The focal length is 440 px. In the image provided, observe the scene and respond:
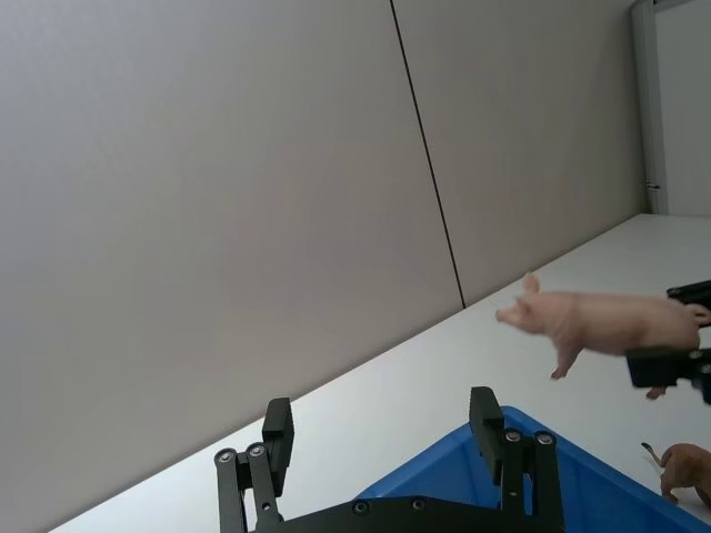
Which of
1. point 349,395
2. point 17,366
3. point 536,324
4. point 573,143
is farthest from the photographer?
point 573,143

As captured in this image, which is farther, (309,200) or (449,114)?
(449,114)

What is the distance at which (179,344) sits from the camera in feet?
1.60

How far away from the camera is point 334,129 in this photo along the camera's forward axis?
526mm

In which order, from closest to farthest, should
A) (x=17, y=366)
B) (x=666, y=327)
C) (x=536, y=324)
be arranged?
(x=666, y=327) < (x=536, y=324) < (x=17, y=366)

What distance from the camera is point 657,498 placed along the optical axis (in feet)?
0.78

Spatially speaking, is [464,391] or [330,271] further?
[330,271]

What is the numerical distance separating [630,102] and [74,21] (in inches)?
31.68

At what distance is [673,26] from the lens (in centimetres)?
65.8

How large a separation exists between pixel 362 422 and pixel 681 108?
69.2 centimetres

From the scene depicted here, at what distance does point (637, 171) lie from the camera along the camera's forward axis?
30.74 inches

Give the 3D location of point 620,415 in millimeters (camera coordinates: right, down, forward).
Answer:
(235, 139, 388)

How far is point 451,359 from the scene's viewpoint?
540 millimetres

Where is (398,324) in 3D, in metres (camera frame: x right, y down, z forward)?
(0.057, 0.090, 0.611)

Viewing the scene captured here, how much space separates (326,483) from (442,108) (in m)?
0.47

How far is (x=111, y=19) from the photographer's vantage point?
0.41 meters

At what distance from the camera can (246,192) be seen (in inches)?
19.42

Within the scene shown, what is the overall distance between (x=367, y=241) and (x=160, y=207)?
0.25 metres

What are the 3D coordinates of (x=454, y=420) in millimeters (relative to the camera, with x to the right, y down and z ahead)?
(99, 163, 442)

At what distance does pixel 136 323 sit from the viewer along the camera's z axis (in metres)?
0.46

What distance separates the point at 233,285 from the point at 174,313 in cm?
7.0

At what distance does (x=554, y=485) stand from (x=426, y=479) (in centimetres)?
18.1

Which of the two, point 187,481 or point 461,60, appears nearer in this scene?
point 187,481
